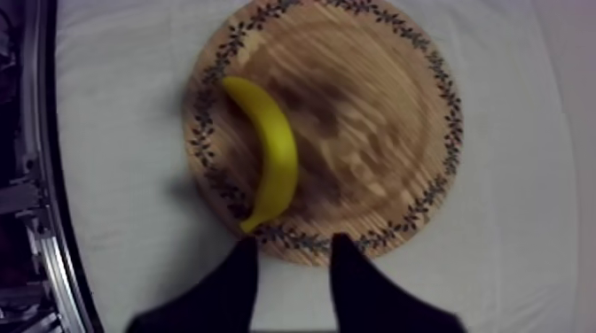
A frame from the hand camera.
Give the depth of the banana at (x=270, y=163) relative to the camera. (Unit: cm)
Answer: roughly 31 cm
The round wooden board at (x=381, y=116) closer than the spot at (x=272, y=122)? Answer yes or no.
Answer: no
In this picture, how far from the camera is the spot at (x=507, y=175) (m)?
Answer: roughly 0.39 m
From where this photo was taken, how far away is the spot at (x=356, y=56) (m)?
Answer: roughly 0.35 m
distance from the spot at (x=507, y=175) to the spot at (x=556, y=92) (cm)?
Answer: roughly 17 cm
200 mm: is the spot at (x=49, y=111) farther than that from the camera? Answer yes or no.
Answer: yes
